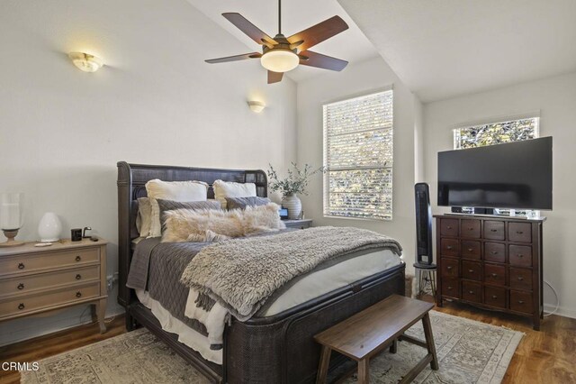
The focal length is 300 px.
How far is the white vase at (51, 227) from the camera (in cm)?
258.6
